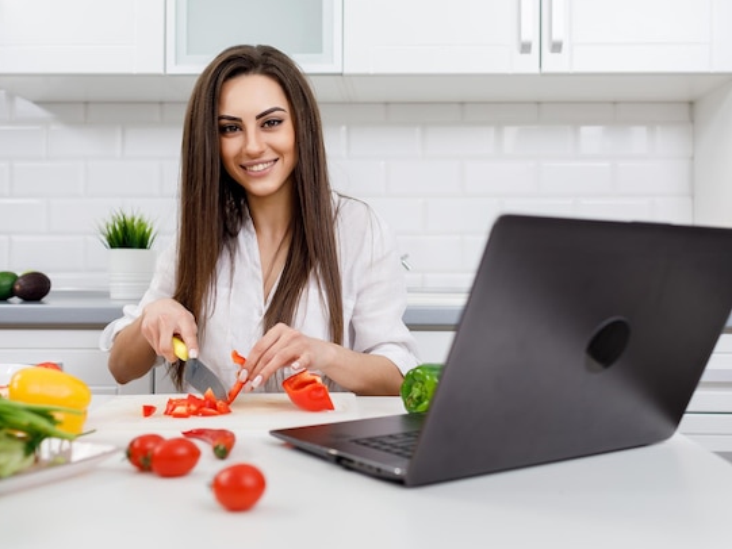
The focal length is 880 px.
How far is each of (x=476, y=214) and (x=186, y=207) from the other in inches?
46.2

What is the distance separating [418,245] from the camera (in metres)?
2.76

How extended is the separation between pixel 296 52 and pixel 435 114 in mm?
545

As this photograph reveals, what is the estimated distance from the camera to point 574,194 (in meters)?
2.76

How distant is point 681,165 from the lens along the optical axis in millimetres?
2750

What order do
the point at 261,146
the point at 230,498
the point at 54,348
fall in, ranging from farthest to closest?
the point at 54,348 → the point at 261,146 → the point at 230,498

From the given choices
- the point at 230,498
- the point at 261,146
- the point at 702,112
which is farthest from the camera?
the point at 702,112

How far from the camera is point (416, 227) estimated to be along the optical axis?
2.76 m

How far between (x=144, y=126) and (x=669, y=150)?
1639 millimetres

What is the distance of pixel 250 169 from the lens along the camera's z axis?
5.94ft

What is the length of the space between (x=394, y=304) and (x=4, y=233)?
1511mm

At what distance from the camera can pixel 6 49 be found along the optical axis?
7.82 ft

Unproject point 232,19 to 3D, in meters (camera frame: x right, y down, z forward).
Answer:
(-0.37, -0.71, 2.45)

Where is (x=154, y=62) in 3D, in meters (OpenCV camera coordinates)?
(-0.57, -0.57, 2.39)

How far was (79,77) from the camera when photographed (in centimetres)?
243

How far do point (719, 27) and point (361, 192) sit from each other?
1109 millimetres

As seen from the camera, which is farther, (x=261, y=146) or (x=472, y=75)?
(x=472, y=75)

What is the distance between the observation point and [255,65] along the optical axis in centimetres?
181

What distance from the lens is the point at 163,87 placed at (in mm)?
2554

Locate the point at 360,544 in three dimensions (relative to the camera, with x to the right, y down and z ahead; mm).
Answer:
(-4, 180, 589)

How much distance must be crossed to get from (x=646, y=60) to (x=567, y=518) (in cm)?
197

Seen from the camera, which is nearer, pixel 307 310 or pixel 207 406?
pixel 207 406

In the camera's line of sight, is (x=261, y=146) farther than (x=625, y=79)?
No
